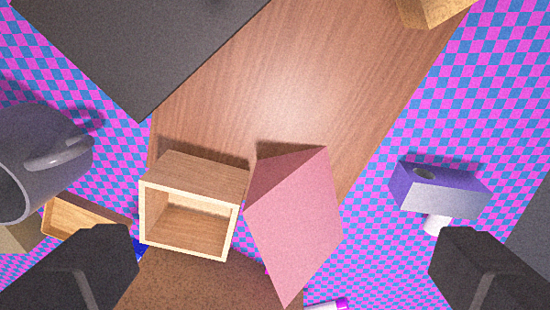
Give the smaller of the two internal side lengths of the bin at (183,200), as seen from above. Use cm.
6.7
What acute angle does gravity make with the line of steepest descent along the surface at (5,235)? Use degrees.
89
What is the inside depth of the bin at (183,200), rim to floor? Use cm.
5.3
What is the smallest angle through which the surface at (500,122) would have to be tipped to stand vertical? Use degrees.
90
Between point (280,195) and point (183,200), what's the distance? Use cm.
13.1
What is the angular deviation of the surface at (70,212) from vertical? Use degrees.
90
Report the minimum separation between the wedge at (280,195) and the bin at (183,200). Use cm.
1.1
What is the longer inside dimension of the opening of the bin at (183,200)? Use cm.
7.6
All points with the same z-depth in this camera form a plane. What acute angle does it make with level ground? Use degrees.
28
